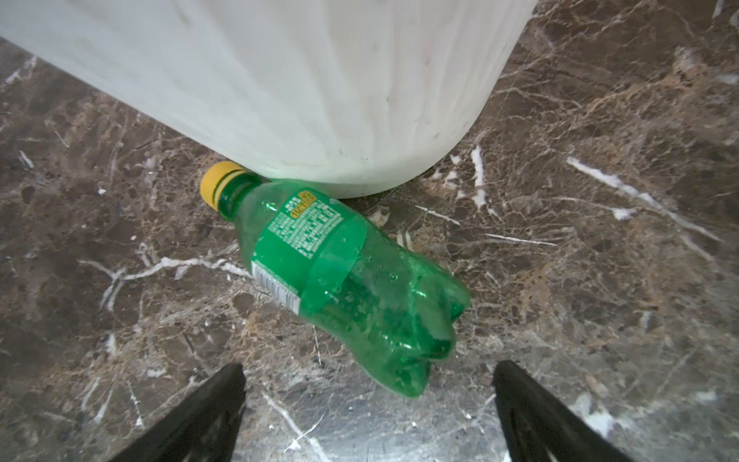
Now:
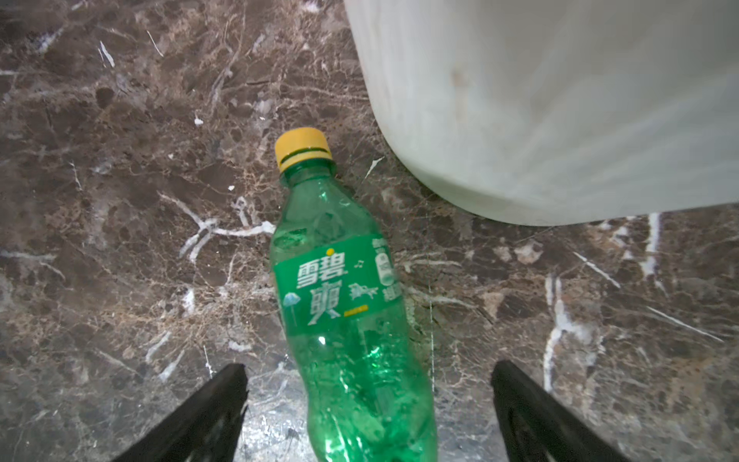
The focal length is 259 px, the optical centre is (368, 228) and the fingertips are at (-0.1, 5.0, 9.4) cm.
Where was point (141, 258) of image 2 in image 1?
[69, 320]
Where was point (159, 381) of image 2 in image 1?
[95, 424]
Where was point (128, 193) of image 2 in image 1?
[54, 267]
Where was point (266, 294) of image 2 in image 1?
[172, 320]
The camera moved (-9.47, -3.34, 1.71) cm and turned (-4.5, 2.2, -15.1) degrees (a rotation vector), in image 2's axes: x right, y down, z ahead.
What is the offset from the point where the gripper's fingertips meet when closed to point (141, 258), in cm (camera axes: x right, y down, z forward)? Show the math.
Same point in image 1: (69, 320)
Lens distortion: small
With the camera's turn undone = (69, 320) rotated by (4.5, -2.2, 15.1) degrees = (37, 217)
Disparity in x = 37 - 141 = -104 px
Pixels from centre = 37 - 368 = -331 px
Depth = (focal length × move right - pixels from centre × move ahead) / disparity = (259 × (-9.47) - (-331) × 1.71) / (-104) = (-2452.73 - (-566.01)) / (-104) = -1886.72 / (-104) = 18.1 cm
Right of the camera ≈ -16.0 cm
Down from the camera ≈ 2.0 cm
Offset = (right, down, depth) - fingertips = (-16.0, 2.0, 18.1) - (-0.1, 5.0, 9.4) = (-15.9, -3.0, 8.7) cm
Is that point where the fingertips would close? no
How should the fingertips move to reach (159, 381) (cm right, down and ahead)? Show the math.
Same point in image 1: (95, 424)
Lens distortion: small
With the camera's turn undone = (95, 424) rotated by (4.5, -2.2, 15.1) degrees = (46, 325)
Disparity in x = 46 - 159 = -113 px
Pixels from centre = 46 - 368 = -322 px
Depth = (focal length × move right - pixels from centre × move ahead) / disparity = (259 × (-9.47) - (-322) × 1.71) / (-113) = (-2452.73 - (-550.62)) / (-113) = -1902.11 / (-113) = 16.8 cm
Right of the camera ≈ -13.6 cm
Down from the camera ≈ 9.3 cm
Offset = (right, down, depth) - fingertips = (-13.6, 9.3, 16.8) - (-0.1, 5.0, 9.4) = (-13.5, 4.3, 7.4) cm
Is that point where the fingertips would close? no
